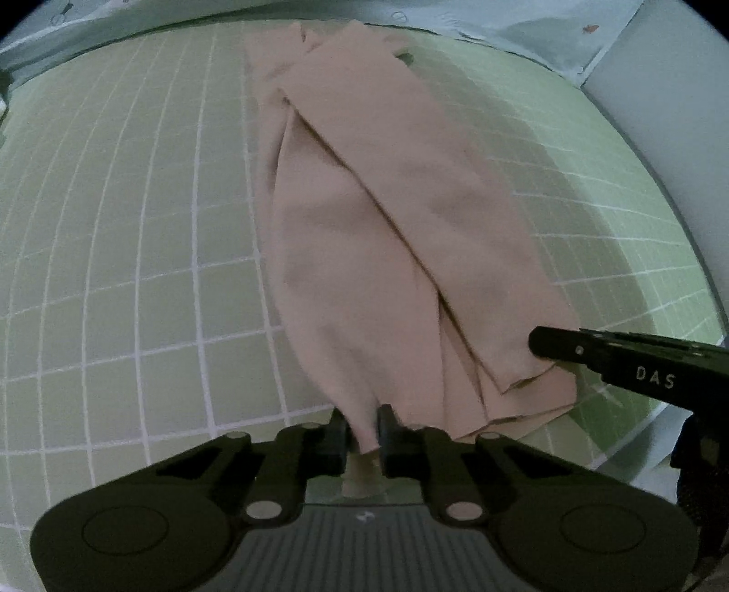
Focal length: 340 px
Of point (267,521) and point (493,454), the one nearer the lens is point (267,521).
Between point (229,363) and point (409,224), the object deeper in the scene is point (409,224).
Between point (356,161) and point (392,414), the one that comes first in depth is point (392,414).
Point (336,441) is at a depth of 10.1 centimetres.
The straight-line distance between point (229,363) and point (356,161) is 14.9 centimetres.
